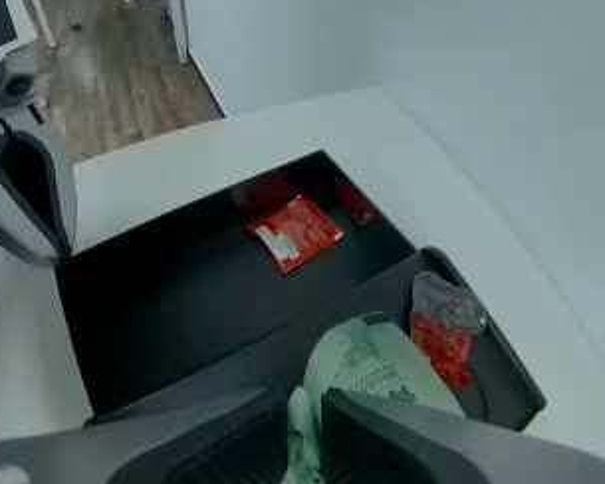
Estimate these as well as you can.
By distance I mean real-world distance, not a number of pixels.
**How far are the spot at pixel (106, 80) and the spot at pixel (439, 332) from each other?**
219.2cm or so.

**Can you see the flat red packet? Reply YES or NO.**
YES

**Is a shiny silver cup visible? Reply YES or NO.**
NO

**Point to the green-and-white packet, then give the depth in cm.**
(362, 369), 10.9cm

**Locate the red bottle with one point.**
There isn't a red bottle in this view.

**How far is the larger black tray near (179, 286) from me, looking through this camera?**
Maybe 24.5cm.

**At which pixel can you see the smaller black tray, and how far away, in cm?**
(508, 369), 16.3cm

